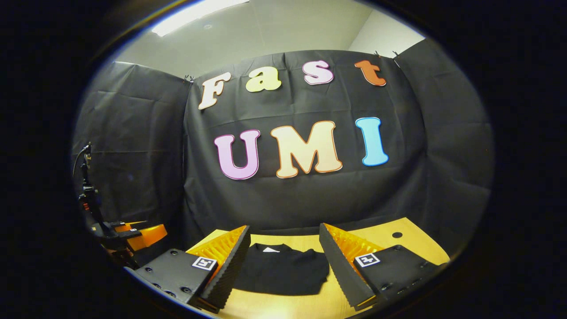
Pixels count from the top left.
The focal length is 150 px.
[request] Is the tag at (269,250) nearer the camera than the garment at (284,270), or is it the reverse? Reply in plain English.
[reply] Checking the tag at (269,250) against the garment at (284,270), the one with less depth is the garment.
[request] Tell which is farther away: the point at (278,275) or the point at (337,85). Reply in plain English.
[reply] Of the two, the point at (278,275) and the point at (337,85), the farther is the point at (337,85).
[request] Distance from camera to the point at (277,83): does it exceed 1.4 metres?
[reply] no
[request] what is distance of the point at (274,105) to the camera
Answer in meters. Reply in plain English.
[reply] As far as I can tell, the point at (274,105) is 0.753 metres from the camera.
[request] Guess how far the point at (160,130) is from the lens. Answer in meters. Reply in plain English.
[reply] The depth of the point at (160,130) is 0.632 metres.
